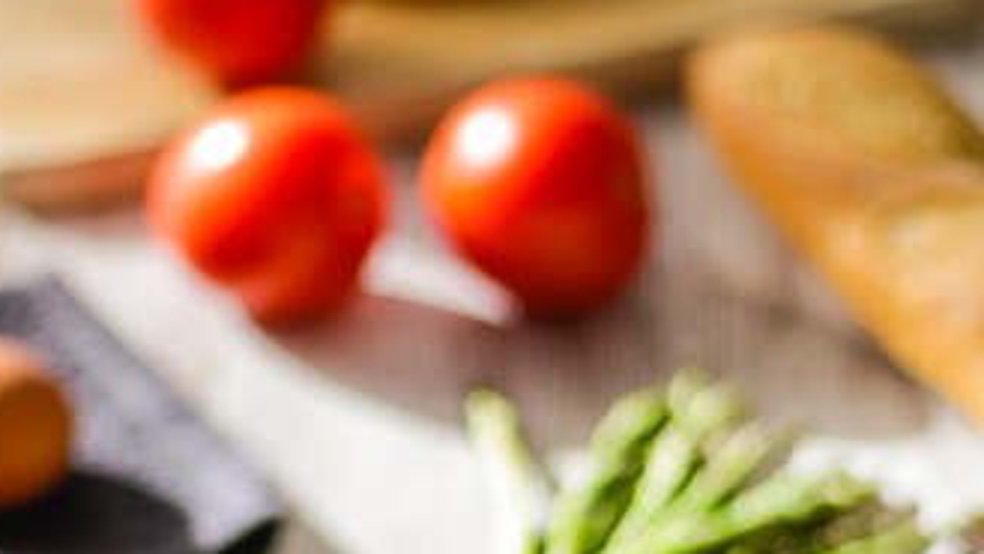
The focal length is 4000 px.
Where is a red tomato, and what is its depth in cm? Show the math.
Location: (273, 199)
Edge pixels: (174, 142), (366, 253)
Apparent size = √((366 - 174)² + (253 - 142)²) = 222 px
Actual size ≈ 6.6 cm
Distance = focal length × actual size / apparent size = 4000 × 6.6 / 222 = 118.9 cm
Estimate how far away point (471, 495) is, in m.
1.156
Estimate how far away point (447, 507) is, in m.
1.152
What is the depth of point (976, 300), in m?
1.134
